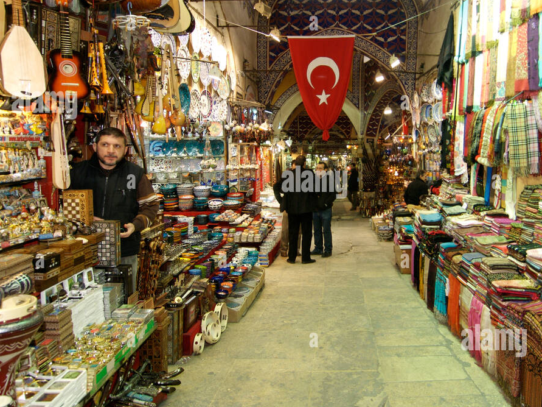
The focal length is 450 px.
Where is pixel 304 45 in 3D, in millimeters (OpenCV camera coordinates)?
(518, -2383, 6870)

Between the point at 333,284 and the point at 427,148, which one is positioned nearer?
the point at 333,284

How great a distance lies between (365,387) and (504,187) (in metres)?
2.55

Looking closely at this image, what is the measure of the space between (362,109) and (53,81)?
13.2 m

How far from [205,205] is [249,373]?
353 cm

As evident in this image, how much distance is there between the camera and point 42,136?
2744 mm

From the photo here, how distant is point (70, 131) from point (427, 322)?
11.3 ft

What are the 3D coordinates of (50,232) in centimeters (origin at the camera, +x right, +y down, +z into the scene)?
(-119, 16, 258)

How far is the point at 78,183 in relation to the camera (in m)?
2.94

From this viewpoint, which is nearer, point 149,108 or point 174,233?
point 149,108

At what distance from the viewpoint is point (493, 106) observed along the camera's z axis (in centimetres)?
424

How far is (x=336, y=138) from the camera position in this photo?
2330 cm

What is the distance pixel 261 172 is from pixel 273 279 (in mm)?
4933

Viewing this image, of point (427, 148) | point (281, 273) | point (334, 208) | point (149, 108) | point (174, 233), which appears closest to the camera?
point (149, 108)

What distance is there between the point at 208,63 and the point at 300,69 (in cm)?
141

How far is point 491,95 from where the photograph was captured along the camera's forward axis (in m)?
4.36

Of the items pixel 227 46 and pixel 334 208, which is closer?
pixel 227 46

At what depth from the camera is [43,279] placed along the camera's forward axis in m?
2.23

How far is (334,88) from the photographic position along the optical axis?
7.18 meters

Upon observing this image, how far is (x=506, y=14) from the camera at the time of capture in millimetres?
3994

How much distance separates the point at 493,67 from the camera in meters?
4.36

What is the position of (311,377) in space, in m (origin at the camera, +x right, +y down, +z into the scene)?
(0.29, 1.23, 3.18)

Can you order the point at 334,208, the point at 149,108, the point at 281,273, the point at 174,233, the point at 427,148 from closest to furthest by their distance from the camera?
the point at 149,108
the point at 174,233
the point at 281,273
the point at 427,148
the point at 334,208
